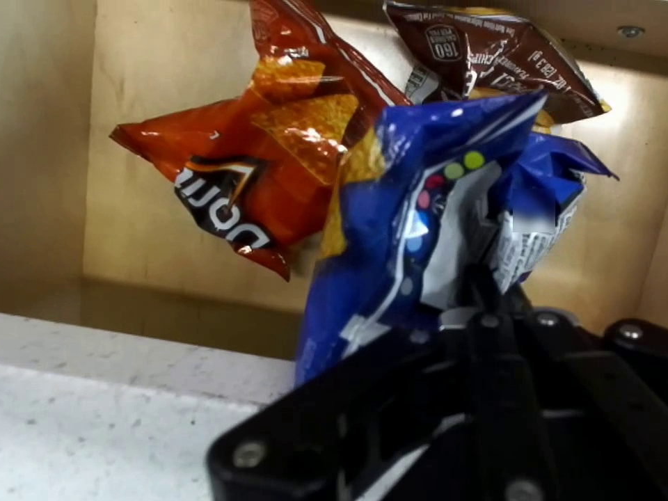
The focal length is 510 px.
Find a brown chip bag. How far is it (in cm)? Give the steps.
Pixel: (490, 59)
Edges: (397, 31), (594, 89)
Size in pixels = sqrt((594 - 397)**2 + (89 - 31)**2) = 205 px
Physical size ~ 9.8 cm
Distance from the camera = focal length * physical size / size in pixels = 510 * 9.8 / 205 = 24.4 cm
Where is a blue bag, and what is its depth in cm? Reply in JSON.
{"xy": [365, 250], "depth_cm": 15.3}
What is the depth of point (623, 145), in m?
0.295
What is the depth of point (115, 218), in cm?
31.2
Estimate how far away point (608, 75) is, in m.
0.286
